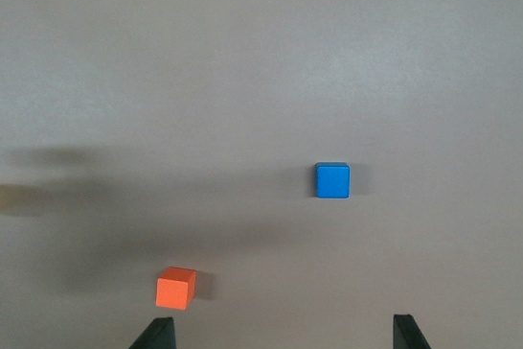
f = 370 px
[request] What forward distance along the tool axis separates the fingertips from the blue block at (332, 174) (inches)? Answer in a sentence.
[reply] Projected onto the approach axis, the distance from the fingertips to the blue block at (332, 174) comes to 16.0 in.
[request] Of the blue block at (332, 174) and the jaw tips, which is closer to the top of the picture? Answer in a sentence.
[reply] The blue block at (332, 174) is nearer the top of the picture than the jaw tips.
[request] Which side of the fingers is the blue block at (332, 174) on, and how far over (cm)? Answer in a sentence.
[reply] I need to move sideways to line up with the blue block at (332, 174), and the move is 5.1 cm right.
